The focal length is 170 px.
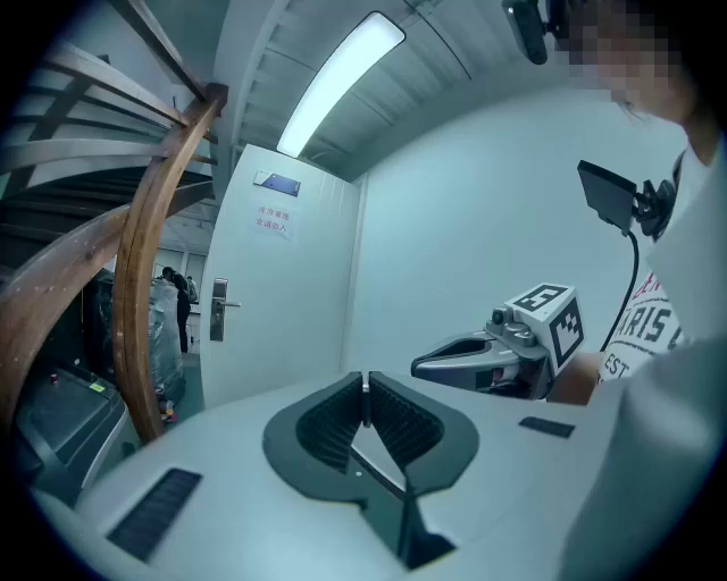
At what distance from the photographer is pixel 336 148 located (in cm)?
138.1

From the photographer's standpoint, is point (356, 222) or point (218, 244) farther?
point (356, 222)

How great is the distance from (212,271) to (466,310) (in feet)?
4.17

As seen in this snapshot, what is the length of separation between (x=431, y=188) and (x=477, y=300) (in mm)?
646

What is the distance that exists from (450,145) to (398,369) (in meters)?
1.31

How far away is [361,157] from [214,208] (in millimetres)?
2559

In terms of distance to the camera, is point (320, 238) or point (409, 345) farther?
point (320, 238)

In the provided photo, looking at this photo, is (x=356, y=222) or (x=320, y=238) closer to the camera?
(x=320, y=238)

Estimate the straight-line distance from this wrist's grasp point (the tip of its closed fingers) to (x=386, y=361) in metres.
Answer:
0.90

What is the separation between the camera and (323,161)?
150.0 centimetres

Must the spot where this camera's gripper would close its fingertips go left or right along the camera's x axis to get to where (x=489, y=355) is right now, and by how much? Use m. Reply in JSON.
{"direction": "right", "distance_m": 0.121}

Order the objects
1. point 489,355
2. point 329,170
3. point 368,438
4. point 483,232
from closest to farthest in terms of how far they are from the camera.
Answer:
point 489,355
point 483,232
point 368,438
point 329,170

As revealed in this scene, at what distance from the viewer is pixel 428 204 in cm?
84.3

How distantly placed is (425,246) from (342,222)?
25.82 inches

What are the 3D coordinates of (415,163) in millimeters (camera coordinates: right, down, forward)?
(324, -811, 921)

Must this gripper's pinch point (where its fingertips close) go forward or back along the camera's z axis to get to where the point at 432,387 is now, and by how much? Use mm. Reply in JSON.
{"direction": "back", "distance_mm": 30}

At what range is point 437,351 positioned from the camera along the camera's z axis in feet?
0.65

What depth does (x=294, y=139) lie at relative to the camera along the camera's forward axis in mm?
995

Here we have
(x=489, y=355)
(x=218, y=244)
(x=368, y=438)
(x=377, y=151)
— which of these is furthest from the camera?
(x=377, y=151)

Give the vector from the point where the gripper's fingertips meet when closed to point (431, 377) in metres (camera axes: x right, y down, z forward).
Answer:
(0.061, 0.035, 0.049)

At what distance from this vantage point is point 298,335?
1.03 metres

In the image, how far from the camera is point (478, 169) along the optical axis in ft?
2.12

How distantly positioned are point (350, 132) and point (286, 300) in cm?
156.1

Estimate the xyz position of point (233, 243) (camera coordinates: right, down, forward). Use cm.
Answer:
(-73.4, -26.9, 81.0)

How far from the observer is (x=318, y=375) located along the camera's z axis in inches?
43.27

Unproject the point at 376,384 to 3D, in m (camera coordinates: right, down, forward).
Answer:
(0.007, 0.056, 0.095)

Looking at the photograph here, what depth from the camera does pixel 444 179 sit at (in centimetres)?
77.9
